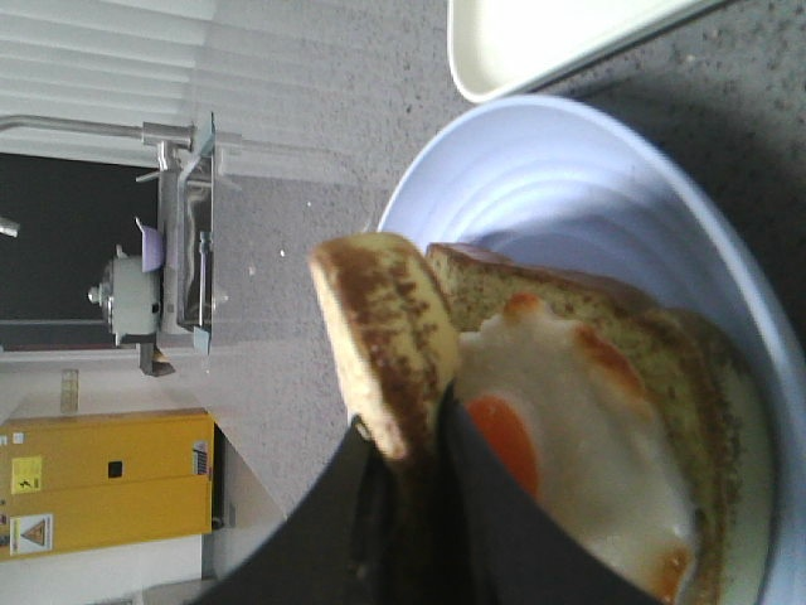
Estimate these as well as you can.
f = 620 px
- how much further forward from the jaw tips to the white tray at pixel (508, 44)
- 146 mm.
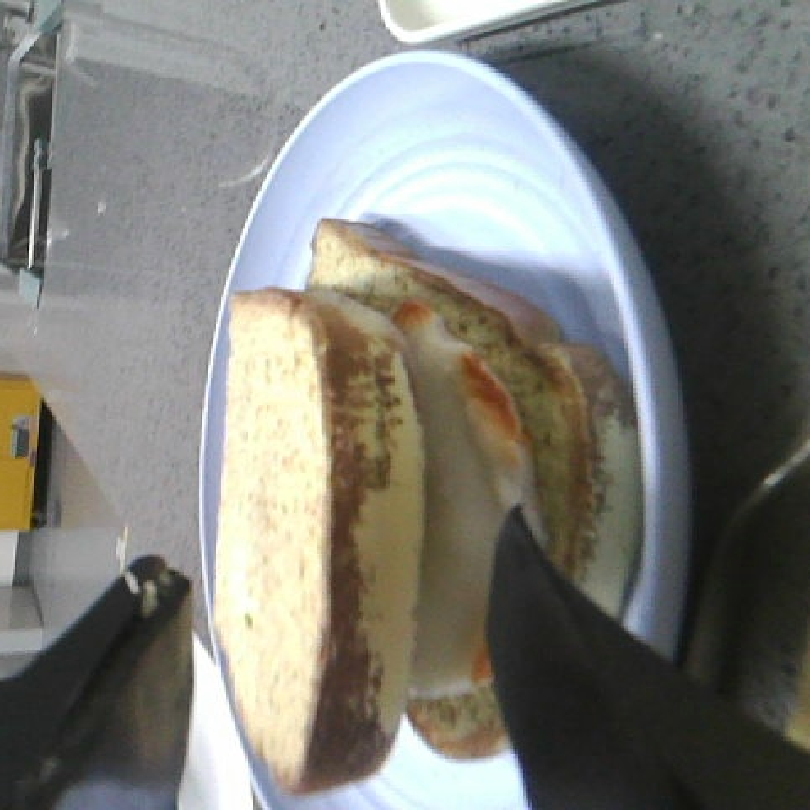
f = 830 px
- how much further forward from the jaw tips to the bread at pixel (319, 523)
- 30 mm.
